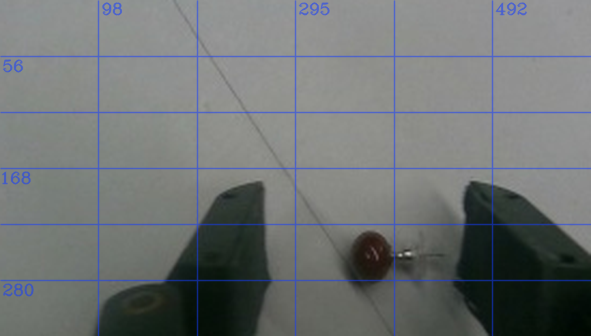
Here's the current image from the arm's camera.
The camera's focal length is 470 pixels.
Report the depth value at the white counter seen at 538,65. approx. 124 mm
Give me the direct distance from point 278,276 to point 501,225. approx. 52 mm
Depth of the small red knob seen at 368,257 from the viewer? approx. 100 mm
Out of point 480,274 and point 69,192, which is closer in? point 480,274
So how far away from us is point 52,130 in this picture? approx. 124 mm
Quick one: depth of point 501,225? approx. 75 mm
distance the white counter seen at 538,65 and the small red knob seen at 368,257 approx. 72 mm
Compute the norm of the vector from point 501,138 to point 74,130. approx. 109 mm
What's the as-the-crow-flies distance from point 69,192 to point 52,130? approx. 18 mm
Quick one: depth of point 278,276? approx. 106 mm
